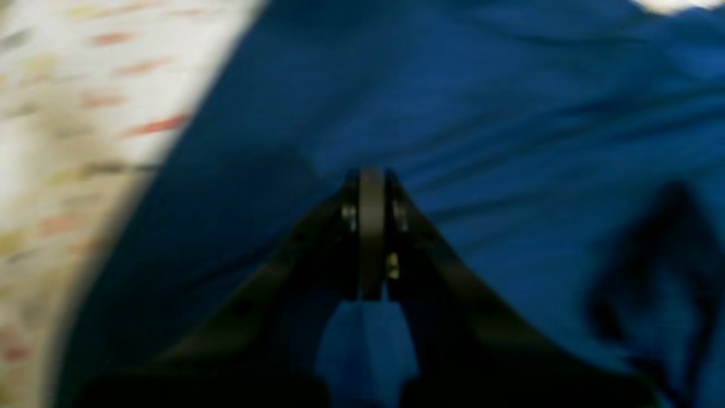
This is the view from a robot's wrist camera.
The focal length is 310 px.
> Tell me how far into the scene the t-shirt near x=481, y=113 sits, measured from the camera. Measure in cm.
16 cm.
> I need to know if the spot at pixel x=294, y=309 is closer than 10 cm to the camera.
Yes.
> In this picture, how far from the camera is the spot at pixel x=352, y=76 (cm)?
17 cm.
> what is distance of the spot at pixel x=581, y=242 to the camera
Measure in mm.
152 mm.
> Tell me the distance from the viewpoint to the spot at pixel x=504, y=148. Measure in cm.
16 cm.
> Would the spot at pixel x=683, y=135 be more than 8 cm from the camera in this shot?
Yes.
